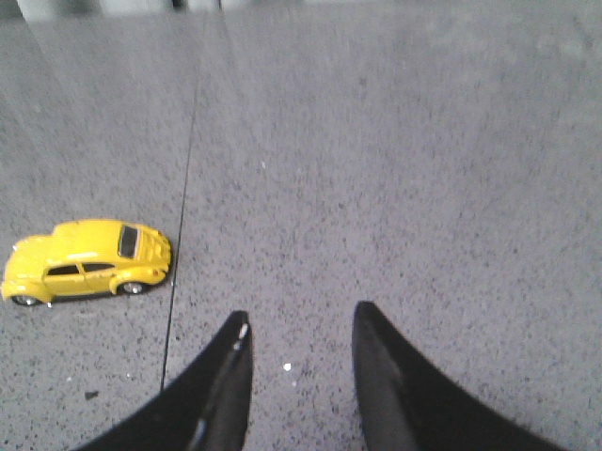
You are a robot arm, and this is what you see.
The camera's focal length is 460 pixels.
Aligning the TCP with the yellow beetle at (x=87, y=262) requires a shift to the left.
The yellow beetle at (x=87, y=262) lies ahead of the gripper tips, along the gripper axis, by 163 mm.
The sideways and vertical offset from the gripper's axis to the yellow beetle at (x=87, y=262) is 136 mm left and 59 mm down.
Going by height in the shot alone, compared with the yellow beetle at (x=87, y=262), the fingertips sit lower.
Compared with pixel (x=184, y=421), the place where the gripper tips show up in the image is higher.
